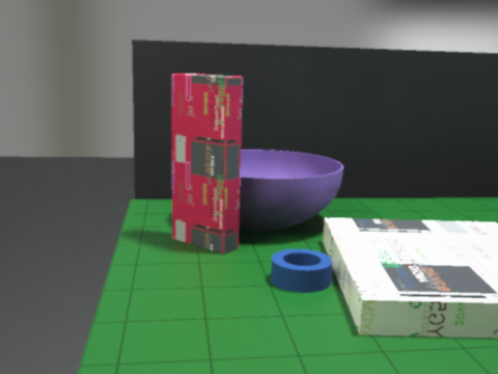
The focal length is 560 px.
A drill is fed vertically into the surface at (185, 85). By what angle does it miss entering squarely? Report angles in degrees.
90°

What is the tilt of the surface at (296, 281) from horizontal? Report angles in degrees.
90°

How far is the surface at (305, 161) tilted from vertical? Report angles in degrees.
4°

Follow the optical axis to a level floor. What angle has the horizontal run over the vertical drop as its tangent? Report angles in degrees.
77°

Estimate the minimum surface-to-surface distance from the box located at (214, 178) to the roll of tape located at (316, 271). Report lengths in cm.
6.4 cm

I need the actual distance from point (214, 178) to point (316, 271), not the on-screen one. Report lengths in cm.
13.7 cm

